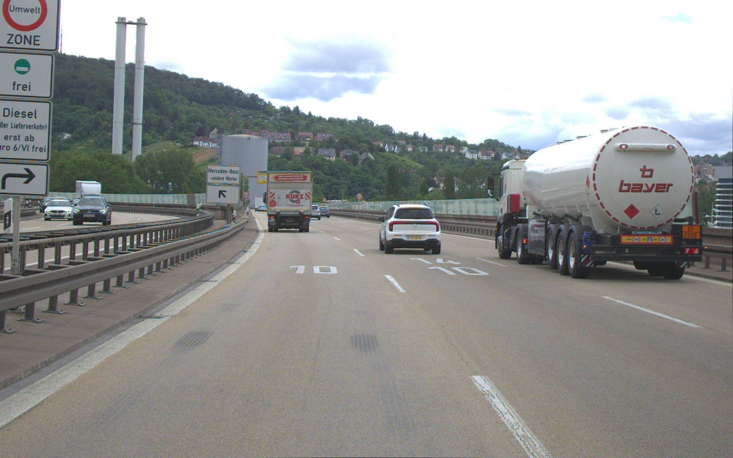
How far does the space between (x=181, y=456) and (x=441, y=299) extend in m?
14.9

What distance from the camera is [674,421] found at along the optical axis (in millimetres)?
9716

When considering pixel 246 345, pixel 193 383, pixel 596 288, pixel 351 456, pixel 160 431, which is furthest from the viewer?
pixel 596 288

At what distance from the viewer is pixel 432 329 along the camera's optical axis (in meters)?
17.1

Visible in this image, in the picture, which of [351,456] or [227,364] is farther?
[227,364]

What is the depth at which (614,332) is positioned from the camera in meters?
17.1

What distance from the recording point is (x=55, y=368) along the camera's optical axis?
12.3m

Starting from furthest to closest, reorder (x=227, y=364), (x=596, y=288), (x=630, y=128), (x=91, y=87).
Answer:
(x=630, y=128) → (x=596, y=288) → (x=91, y=87) → (x=227, y=364)

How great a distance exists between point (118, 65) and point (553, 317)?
7308 millimetres

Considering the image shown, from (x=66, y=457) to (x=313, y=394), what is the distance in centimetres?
326

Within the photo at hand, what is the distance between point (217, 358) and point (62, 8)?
17.2 ft

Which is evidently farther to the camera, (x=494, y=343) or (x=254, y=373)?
(x=494, y=343)

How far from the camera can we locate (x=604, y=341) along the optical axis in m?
15.8

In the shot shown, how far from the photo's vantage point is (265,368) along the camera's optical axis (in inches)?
499

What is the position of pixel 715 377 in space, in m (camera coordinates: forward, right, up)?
(12.45, 3.35, -1.45)

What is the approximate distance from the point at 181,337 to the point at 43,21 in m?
4.19

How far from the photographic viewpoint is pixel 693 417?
9988 mm

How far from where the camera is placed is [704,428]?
9.46m

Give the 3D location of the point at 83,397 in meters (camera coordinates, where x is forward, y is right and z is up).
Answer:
(10.60, -2.28, -1.39)

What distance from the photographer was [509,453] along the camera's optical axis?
8.38m

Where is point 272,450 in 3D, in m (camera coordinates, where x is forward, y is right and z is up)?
(8.43, -0.59, -1.45)

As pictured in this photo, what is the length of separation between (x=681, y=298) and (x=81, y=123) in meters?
12.5

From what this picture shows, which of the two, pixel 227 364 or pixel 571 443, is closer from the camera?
pixel 571 443
